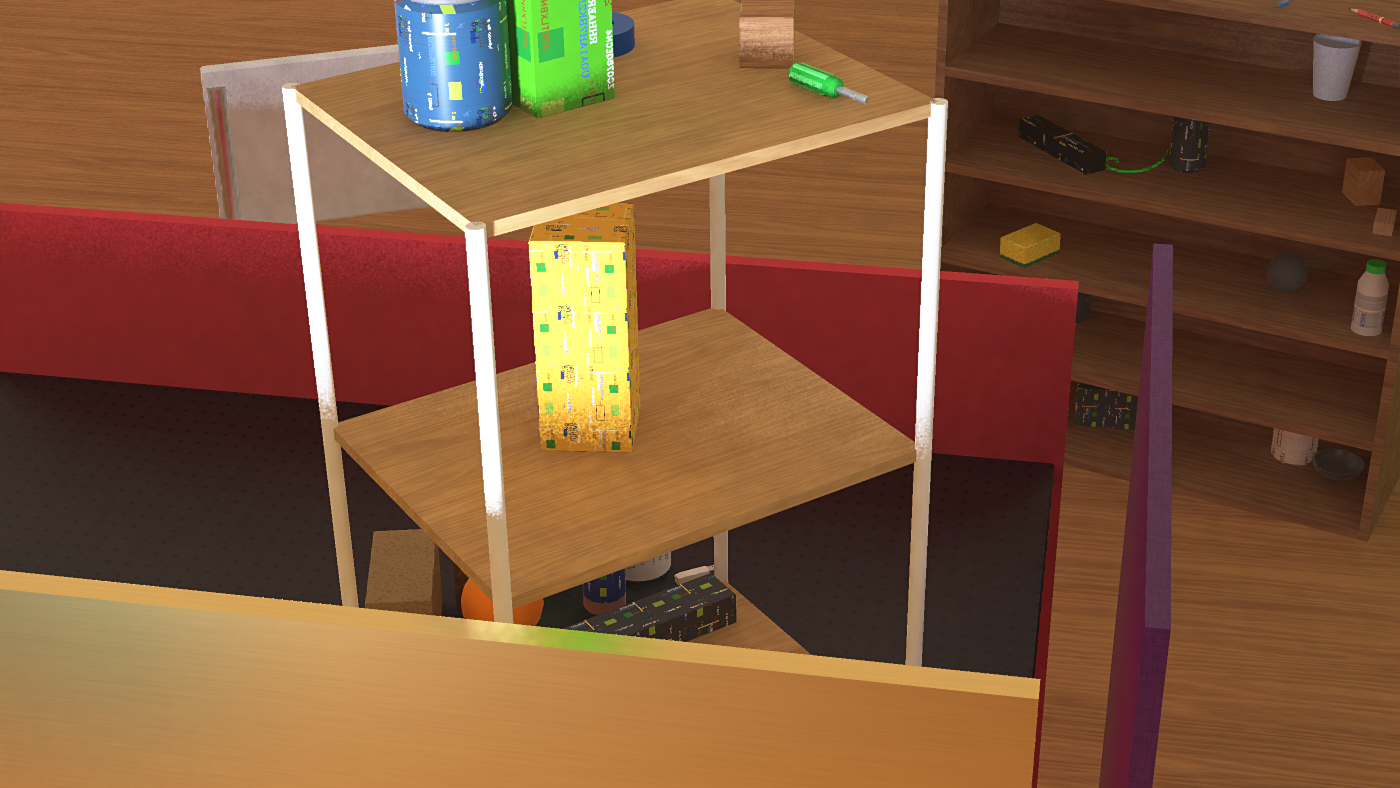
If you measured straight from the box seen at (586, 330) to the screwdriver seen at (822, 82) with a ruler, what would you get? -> about 0.9 feet
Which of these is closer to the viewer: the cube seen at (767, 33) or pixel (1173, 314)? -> the cube seen at (767, 33)
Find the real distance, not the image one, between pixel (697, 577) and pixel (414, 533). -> about 1.0 feet
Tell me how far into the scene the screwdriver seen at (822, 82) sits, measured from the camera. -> about 5.4 feet
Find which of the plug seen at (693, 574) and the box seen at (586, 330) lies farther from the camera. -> the plug
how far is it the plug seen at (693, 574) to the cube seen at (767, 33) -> about 2.3 feet
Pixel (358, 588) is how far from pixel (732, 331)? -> about 1.7 feet
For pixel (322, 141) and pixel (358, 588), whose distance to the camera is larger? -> pixel (322, 141)
